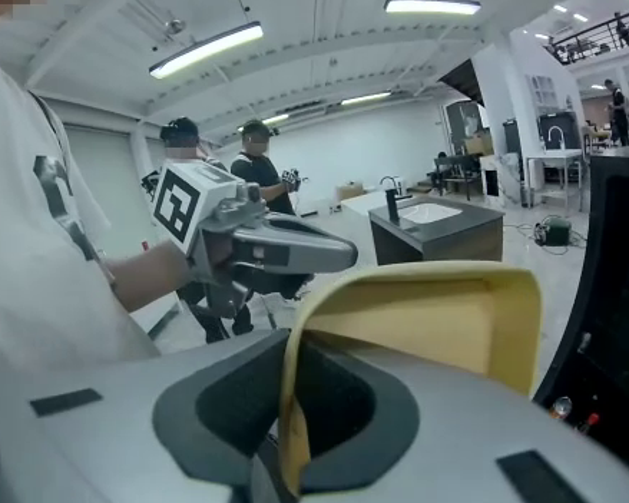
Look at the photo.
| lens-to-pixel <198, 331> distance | 1.98 metres |
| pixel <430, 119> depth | 4.64 metres |
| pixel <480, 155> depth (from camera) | 3.47 metres |
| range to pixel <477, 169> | 3.67 metres |
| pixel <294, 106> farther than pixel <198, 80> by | 1.96 metres |
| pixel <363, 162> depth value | 5.01 metres |
